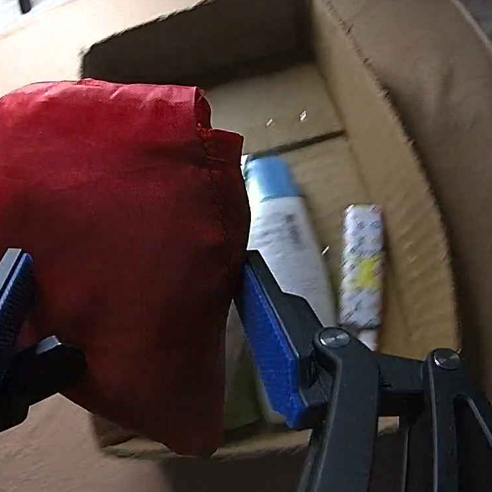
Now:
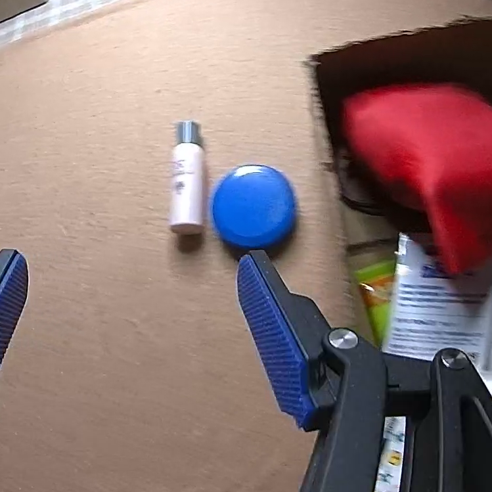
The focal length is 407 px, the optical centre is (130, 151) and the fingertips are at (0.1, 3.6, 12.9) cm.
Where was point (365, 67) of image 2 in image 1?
[144, 54]
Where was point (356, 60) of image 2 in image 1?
[128, 49]
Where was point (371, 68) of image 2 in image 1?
[153, 55]
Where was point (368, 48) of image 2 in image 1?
[134, 37]
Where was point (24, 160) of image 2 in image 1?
out of view
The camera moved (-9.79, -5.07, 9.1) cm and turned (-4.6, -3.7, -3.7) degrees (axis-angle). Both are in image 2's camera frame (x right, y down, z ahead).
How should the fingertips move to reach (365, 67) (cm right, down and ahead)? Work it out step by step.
Match in image 1: (144, 54)
Lens distortion: too large to triangulate
Depth by eye ~ 19.1 cm
Right of the camera ~ 12.8 cm
Down from the camera ~ -4.6 cm
Offset = (right, down, depth) - fingertips = (12.8, -4.6, 19.1) - (0.1, 3.6, 12.9) = (12.7, -8.2, 6.2) cm
Would closing now pinch that exact spot? no
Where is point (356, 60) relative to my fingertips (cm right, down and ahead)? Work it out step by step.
Match in image 1: (128, 49)
Lens distortion: too large to triangulate
Depth by eye ~ 18.9 cm
Right of the camera ~ 12.1 cm
Down from the camera ~ -4.9 cm
Offset = (right, down, depth) - fingertips = (12.1, -4.9, 18.9) - (0.1, 3.6, 12.9) = (12.0, -8.5, 6.0) cm
Would closing now pinch that exact spot? no
